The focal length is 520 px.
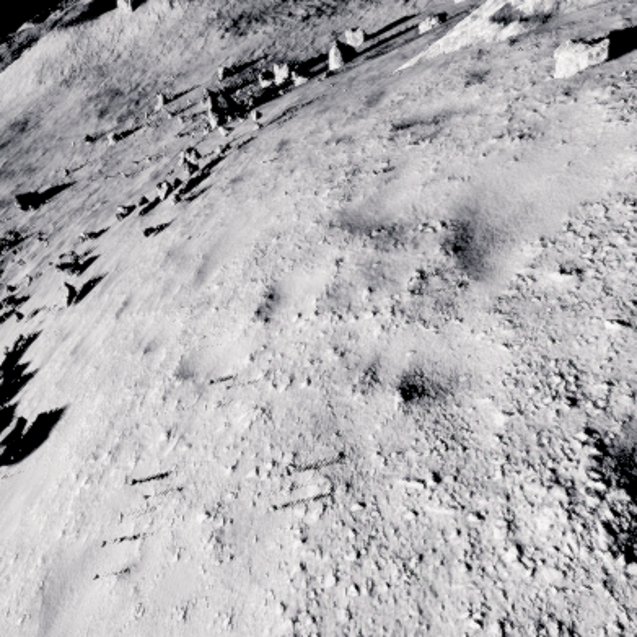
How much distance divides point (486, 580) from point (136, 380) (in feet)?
15.6

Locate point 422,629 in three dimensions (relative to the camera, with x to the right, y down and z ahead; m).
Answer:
(0.42, 1.25, 1.91)

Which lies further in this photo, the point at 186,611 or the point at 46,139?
the point at 46,139

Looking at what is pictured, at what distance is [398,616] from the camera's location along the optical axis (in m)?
2.01

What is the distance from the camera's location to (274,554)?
2.65 m

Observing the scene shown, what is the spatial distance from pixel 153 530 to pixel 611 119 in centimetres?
452

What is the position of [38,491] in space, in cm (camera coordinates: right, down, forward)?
(-292, 183, 540)

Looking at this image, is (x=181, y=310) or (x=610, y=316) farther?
(x=181, y=310)

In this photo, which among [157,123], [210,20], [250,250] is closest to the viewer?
[250,250]

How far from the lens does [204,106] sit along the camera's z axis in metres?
46.4

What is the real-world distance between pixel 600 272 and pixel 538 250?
524 mm

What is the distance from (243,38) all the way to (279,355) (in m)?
70.8

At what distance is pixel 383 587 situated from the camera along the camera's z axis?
2151mm

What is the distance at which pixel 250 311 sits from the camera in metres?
5.14

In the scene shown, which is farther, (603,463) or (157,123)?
(157,123)

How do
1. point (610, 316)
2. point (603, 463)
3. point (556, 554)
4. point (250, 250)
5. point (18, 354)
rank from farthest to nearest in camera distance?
point (18, 354), point (250, 250), point (610, 316), point (603, 463), point (556, 554)

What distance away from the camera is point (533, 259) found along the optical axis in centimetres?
331

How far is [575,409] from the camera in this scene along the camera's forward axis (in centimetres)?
231

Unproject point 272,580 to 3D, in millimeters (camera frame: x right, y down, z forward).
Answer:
(-233, 1349, 2518)

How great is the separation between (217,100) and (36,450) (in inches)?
1285

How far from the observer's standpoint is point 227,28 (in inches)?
2948

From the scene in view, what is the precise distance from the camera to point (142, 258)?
991 centimetres

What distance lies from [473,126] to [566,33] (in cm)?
207
